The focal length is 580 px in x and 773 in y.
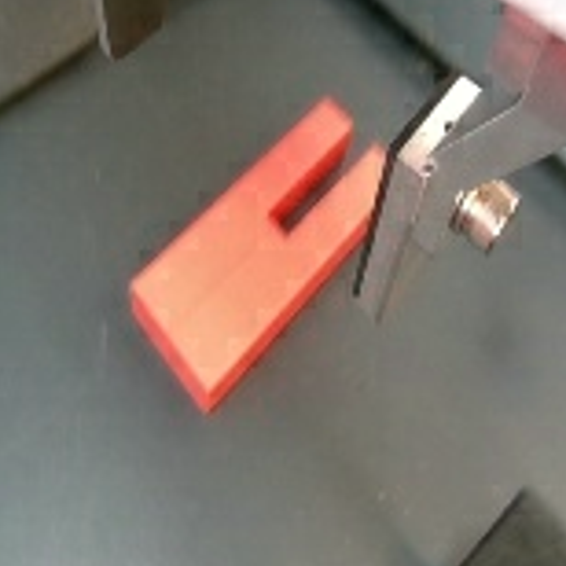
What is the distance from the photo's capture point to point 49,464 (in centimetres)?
17.5

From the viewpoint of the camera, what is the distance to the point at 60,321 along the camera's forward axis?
194 mm

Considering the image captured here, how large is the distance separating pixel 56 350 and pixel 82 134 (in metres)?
0.075

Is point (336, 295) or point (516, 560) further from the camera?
point (336, 295)

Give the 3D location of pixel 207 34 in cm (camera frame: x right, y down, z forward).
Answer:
(-3.5, -8.7, 26.1)

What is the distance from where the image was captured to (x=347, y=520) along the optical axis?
184mm

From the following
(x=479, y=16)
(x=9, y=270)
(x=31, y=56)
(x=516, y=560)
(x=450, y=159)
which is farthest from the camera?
(x=479, y=16)

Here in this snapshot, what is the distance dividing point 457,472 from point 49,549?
0.427 feet

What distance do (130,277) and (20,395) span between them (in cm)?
4.9

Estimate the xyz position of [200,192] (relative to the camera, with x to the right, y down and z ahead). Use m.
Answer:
(-0.033, -0.027, 0.225)

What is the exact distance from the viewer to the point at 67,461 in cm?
17.6

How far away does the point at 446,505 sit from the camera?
0.629ft

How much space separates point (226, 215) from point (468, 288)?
0.312ft

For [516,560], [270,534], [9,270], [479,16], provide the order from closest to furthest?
1. [516,560]
2. [270,534]
3. [9,270]
4. [479,16]

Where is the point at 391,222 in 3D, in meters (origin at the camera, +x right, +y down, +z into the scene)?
(0.022, -0.010, 0.123)

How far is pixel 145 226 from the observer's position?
21.5cm

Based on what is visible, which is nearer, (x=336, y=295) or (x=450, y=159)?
(x=450, y=159)

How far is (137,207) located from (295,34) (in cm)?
10.4

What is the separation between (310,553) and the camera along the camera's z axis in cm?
17.8

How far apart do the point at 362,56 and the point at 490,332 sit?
11.2cm

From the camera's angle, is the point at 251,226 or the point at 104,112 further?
the point at 104,112

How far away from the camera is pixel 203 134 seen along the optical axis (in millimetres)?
238

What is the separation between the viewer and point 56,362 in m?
0.189
